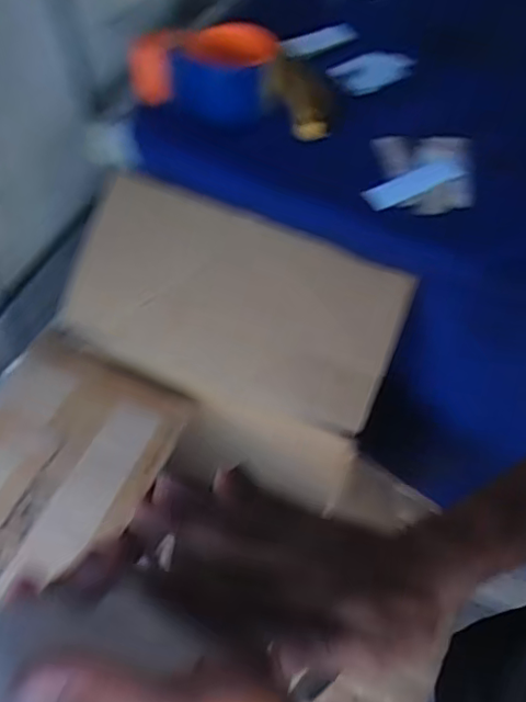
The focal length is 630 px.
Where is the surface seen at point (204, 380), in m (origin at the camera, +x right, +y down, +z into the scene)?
(-0.060, 0.036, 0.700)

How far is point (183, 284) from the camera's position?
699mm

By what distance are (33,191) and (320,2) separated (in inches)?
18.29

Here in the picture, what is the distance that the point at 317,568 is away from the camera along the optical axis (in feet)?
1.032

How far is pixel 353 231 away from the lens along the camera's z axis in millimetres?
658

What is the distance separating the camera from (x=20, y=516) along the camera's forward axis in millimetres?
627

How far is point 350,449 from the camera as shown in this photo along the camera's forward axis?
642 millimetres

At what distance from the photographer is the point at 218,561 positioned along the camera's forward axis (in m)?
0.311

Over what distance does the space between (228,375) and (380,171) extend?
27.3cm

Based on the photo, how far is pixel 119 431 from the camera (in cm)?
67.2

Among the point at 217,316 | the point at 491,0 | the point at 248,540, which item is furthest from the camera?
the point at 491,0

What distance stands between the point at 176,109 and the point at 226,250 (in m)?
0.154

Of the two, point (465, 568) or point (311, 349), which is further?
point (311, 349)

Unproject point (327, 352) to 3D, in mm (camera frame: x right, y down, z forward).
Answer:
(71, 5, 678)

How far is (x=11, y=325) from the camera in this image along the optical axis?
77.6 cm

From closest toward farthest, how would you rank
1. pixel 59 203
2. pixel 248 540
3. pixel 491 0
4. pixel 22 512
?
pixel 248 540 < pixel 22 512 < pixel 59 203 < pixel 491 0

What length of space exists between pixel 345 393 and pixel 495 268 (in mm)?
199

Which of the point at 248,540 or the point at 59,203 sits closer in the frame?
the point at 248,540

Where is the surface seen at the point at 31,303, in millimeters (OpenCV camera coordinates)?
(-265, -49, 795)

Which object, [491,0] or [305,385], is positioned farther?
[491,0]

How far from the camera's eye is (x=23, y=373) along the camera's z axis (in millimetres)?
680

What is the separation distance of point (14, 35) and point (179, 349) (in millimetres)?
315

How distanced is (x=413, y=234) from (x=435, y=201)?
0.045 meters
